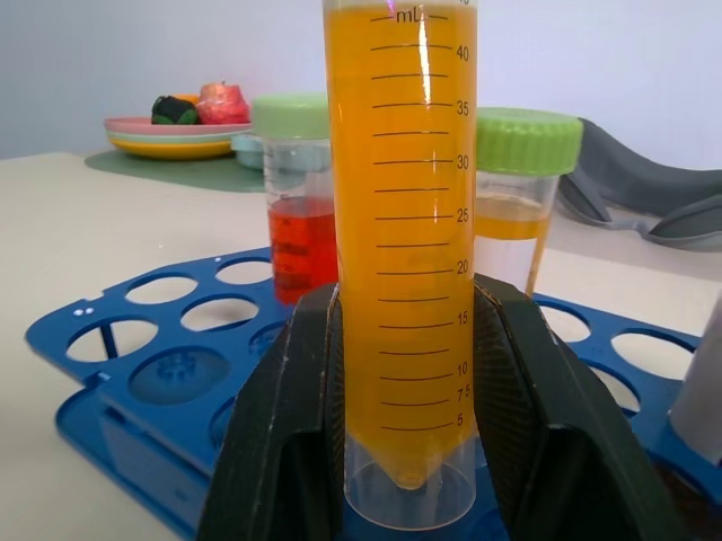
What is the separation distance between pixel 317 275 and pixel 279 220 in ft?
0.085

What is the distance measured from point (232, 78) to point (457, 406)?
677 millimetres

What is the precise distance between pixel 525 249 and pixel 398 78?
80mm

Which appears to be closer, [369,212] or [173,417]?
[369,212]

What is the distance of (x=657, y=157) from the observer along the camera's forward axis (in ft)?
1.515

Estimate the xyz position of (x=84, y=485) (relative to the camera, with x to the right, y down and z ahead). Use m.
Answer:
(-0.086, 0.069, 0.140)

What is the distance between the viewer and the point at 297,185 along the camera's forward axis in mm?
164

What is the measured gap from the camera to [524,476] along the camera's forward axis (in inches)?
2.43

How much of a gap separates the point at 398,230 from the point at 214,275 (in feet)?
0.446

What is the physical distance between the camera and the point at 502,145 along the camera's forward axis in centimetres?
11.7

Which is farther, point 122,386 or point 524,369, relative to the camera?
point 122,386

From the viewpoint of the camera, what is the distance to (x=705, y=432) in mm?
105

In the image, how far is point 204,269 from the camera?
19.9 cm

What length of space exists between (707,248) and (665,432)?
0.315m

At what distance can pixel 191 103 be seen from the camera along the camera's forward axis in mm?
645

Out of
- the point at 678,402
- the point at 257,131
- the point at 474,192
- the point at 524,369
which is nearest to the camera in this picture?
the point at 524,369

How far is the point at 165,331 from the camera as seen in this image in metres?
0.152

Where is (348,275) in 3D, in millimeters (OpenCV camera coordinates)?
(-1, 1, 87)

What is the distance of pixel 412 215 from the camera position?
7.9 centimetres

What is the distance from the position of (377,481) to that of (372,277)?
45 millimetres

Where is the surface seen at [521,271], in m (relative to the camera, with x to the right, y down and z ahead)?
(0.052, 0.001, 0.139)

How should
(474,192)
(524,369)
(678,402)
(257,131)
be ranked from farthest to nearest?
(257,131) > (678,402) > (474,192) > (524,369)

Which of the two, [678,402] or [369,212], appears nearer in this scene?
[369,212]
